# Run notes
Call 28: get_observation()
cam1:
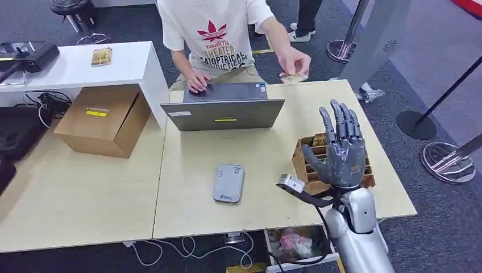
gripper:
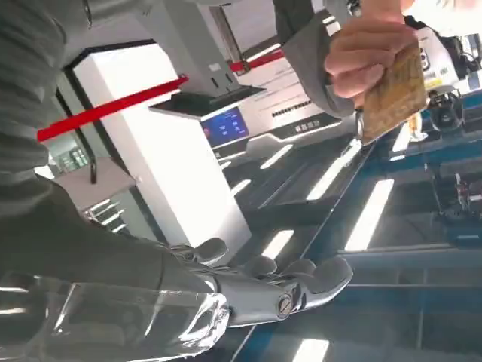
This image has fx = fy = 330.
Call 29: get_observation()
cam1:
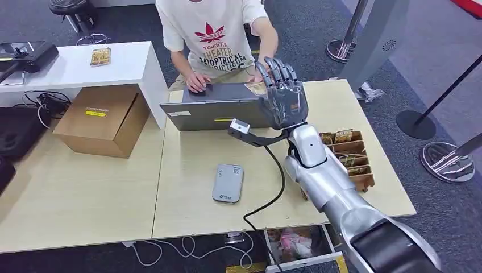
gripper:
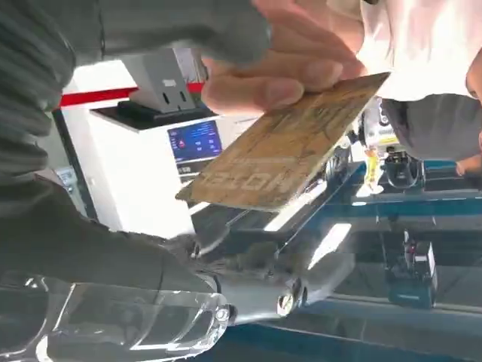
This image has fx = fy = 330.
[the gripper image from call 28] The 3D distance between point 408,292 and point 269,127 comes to 5.50 m.
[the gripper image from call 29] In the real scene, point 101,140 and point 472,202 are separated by 3.82 m, point to point.
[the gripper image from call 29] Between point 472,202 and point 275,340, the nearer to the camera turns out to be point 275,340.
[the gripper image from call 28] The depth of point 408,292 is 2.14 m.
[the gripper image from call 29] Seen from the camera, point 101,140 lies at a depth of 3.15 m.
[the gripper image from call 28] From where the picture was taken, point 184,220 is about 3.46 m away.
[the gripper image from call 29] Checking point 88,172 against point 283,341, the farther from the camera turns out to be point 88,172.
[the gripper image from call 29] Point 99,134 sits 3.14 m from the camera.
